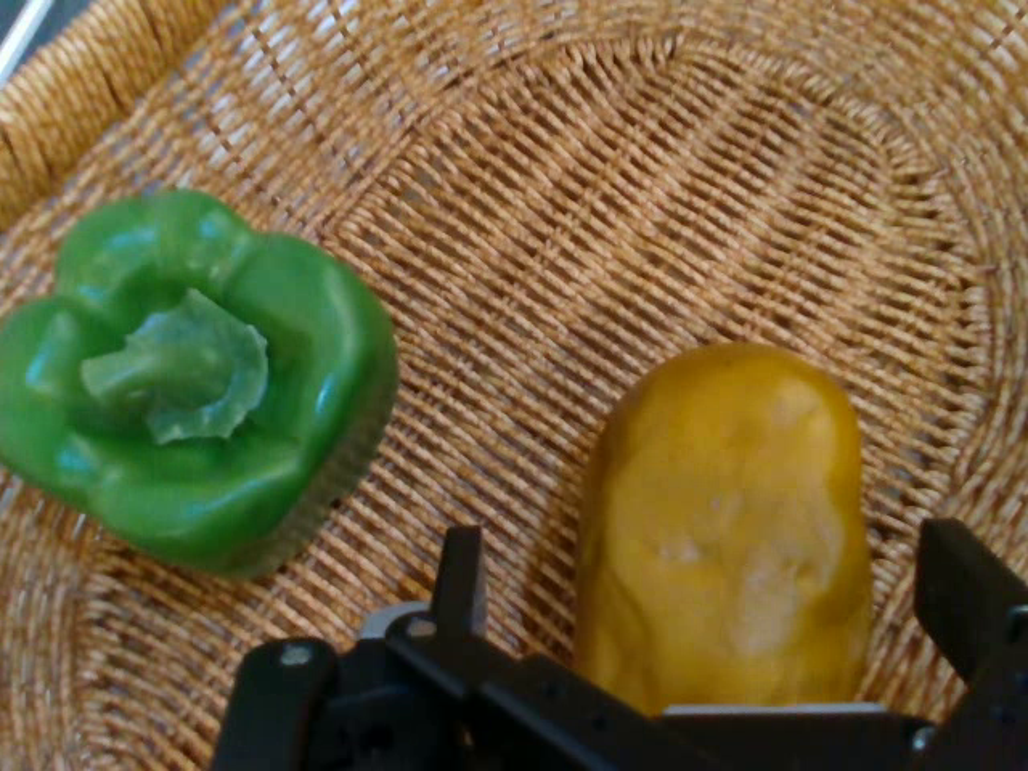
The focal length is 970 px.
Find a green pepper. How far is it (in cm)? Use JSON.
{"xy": [185, 378], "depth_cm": 17.7}
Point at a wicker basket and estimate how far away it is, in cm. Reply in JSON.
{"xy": [644, 177], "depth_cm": 27.7}
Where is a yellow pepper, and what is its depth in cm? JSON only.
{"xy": [730, 514], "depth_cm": 18.7}
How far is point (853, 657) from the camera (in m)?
0.18
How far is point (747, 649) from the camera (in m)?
0.18
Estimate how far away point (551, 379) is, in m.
0.26
